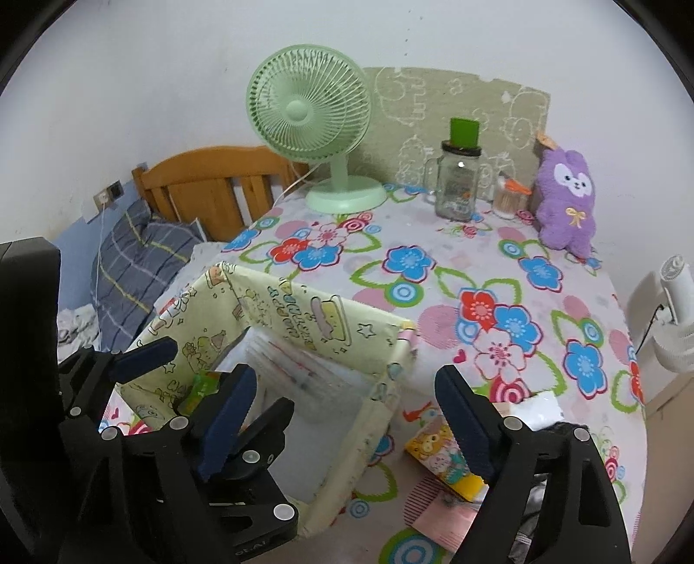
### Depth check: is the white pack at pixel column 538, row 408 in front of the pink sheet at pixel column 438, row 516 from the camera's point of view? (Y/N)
N

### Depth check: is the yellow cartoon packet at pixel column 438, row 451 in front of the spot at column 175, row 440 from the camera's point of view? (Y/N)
N

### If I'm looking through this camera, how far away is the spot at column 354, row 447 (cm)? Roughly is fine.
12 cm

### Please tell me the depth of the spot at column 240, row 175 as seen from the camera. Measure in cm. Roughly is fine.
70 cm

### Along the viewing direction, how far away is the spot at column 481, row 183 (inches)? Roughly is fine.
20 in

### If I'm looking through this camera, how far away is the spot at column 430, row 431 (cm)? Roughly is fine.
19 cm

